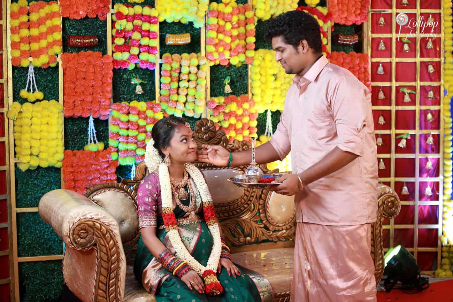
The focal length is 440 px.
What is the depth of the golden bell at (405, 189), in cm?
509.8
